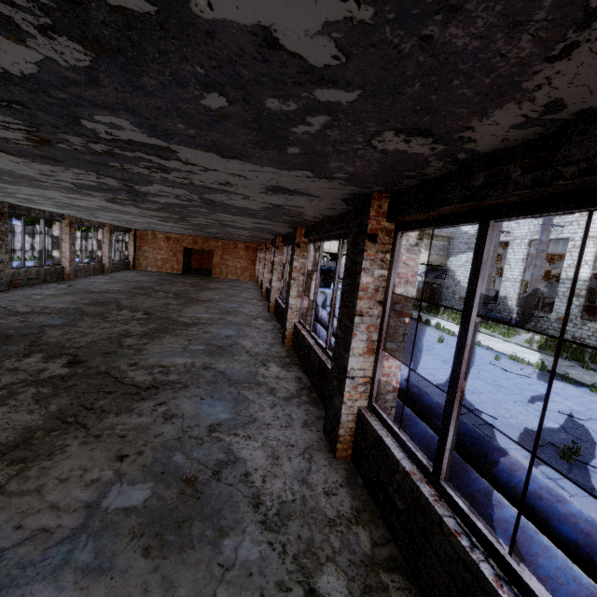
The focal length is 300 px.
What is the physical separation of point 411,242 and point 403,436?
2071mm

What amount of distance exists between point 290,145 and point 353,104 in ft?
2.51

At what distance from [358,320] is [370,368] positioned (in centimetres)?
63

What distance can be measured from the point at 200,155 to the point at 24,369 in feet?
16.8

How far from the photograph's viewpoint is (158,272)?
925 inches

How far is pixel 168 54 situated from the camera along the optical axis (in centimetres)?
130

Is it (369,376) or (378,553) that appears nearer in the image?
(378,553)

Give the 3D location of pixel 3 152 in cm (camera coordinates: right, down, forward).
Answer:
(-337, -167, 341)

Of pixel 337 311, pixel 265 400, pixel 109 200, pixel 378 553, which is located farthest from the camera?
pixel 337 311

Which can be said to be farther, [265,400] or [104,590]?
[265,400]

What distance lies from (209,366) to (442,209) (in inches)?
206

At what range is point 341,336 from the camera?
3822mm

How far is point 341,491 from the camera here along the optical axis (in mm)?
3186

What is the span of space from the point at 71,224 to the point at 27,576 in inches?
654

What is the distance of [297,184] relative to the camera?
3320 millimetres

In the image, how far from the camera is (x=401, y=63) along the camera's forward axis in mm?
1187

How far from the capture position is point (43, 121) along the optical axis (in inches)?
89.9

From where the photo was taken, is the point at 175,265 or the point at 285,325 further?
the point at 175,265

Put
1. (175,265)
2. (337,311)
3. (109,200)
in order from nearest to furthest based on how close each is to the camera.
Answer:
1. (109,200)
2. (337,311)
3. (175,265)

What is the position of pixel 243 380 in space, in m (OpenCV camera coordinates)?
(-1.04, 1.55, 5.66)

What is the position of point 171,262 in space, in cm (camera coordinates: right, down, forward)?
(-1050, -296, 2461)

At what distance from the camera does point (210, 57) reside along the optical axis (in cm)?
128

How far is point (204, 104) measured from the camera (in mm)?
1717
